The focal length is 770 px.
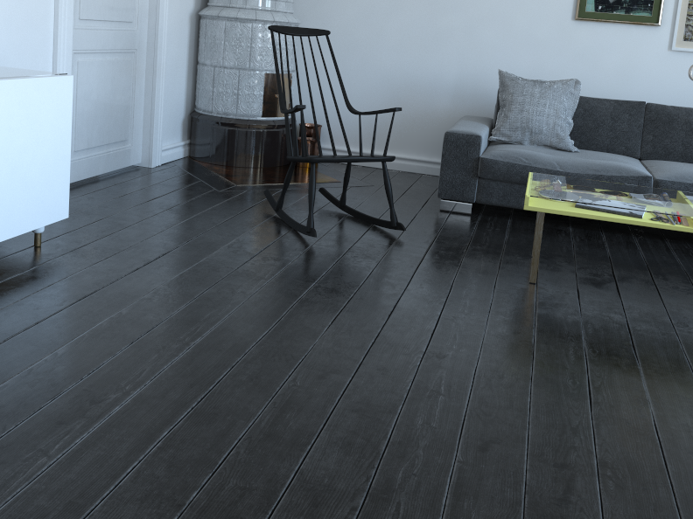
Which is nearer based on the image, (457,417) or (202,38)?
(457,417)

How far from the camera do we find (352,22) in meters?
5.52

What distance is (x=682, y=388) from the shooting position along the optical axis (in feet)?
8.22

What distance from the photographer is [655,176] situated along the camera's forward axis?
4.25 metres

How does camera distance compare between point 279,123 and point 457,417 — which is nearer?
point 457,417

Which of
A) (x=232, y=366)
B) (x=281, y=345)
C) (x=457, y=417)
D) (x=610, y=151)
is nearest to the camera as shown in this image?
(x=457, y=417)

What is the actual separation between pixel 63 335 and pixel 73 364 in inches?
8.7

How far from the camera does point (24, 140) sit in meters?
2.93

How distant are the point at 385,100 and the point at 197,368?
12.0 ft

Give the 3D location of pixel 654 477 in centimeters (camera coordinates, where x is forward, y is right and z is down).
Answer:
(200, 76, 53)

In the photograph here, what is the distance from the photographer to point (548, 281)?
11.2 feet

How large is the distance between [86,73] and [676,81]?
3.80m

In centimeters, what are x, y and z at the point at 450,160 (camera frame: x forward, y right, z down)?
(445, 60, -58)

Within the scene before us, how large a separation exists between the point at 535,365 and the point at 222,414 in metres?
1.04

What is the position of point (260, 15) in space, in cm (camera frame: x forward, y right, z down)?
(505, -59, -165)

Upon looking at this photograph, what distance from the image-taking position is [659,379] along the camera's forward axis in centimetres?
255

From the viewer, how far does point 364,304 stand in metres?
2.97

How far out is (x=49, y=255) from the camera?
3.20 metres

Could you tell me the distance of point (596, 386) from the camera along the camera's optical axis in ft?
8.06

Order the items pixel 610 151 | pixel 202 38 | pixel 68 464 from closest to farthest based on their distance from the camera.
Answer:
pixel 68 464
pixel 610 151
pixel 202 38

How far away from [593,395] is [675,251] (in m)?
2.06

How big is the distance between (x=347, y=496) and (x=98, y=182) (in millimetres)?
3233

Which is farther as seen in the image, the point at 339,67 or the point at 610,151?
the point at 339,67
